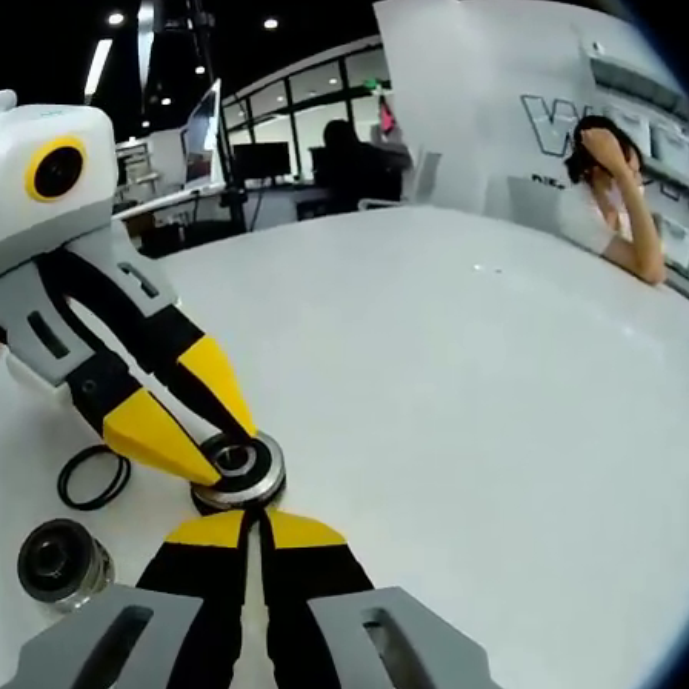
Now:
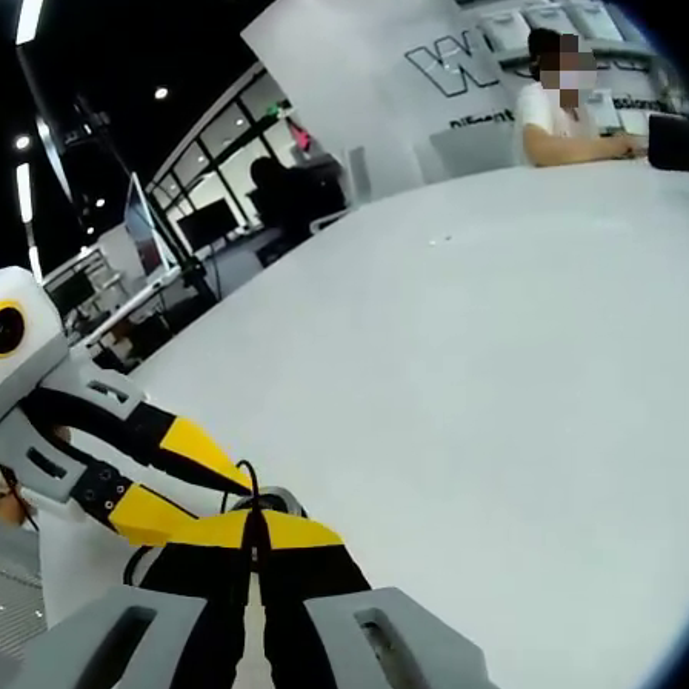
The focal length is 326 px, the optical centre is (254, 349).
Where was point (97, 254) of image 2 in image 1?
[143, 148]
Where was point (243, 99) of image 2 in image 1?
[347, 62]
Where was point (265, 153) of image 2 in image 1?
[345, 118]
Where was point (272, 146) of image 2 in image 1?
[355, 116]
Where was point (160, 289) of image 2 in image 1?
[197, 198]
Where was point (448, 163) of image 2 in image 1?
[512, 207]
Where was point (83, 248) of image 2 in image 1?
[132, 138]
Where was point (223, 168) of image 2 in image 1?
[298, 116]
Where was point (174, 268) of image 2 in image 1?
[220, 183]
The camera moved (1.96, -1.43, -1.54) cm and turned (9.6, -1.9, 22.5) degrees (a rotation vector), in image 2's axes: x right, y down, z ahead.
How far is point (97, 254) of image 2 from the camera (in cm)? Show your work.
Match in image 1: (143, 148)
Lens distortion: too large to triangulate
Depth ≈ 428.1 cm
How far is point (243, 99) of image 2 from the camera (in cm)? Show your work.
Match in image 1: (347, 62)
Lens distortion: too large to triangulate
Depth ≈ 269.2 cm
